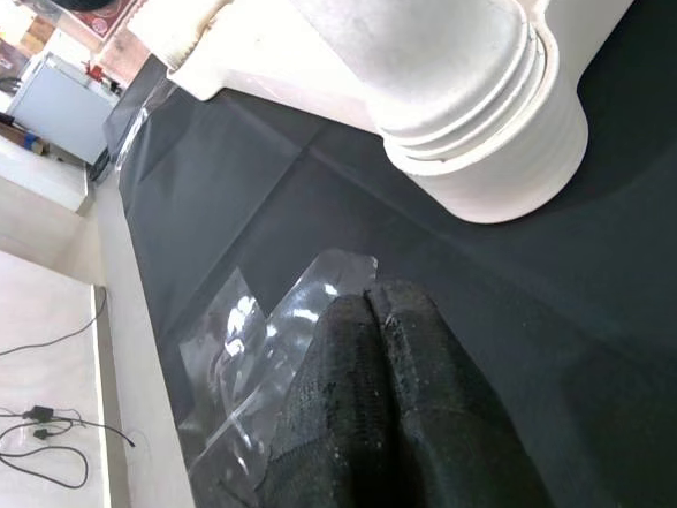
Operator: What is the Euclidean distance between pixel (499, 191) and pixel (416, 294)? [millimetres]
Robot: 69 millimetres
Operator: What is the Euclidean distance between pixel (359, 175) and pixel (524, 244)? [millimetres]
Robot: 89 millimetres
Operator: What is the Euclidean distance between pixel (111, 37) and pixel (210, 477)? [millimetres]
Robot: 1071 millimetres
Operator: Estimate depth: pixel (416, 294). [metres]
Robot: 0.078 metres
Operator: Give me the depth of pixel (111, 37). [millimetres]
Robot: 990 millimetres
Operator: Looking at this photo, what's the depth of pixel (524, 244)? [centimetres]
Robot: 14.0 centimetres
